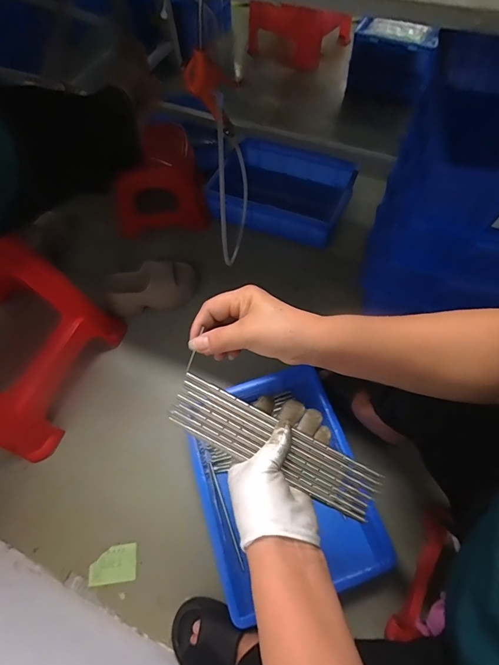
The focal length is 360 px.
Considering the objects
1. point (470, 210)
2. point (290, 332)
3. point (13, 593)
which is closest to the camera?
point (290, 332)

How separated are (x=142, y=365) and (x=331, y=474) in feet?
2.281

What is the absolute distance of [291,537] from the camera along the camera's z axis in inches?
11.21

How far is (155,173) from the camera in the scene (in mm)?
1024

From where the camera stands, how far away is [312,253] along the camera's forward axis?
116.2 centimetres

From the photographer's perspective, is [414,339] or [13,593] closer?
[414,339]

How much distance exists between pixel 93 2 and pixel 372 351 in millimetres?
1606

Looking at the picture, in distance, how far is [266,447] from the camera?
0.332m

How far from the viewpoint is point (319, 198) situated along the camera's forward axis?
121.8 cm

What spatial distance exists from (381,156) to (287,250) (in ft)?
1.245

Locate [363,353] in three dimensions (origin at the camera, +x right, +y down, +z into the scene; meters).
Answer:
(0.108, 0.020, 0.341)

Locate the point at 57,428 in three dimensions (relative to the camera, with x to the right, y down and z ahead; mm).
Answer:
(-442, 221, 826)

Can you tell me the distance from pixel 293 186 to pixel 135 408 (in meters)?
0.887

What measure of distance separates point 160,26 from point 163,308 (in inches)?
52.48

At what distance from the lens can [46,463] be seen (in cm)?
80.2

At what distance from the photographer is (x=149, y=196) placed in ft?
3.347

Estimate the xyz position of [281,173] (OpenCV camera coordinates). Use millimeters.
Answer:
(111, -553, 1248)

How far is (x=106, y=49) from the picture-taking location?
4.431 feet

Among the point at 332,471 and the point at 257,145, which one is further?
the point at 257,145

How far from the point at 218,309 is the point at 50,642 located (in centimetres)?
53.3

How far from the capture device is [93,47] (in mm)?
1331

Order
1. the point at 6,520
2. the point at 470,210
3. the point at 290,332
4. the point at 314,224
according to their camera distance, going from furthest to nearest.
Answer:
the point at 314,224
the point at 6,520
the point at 470,210
the point at 290,332

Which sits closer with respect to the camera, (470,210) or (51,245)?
(470,210)
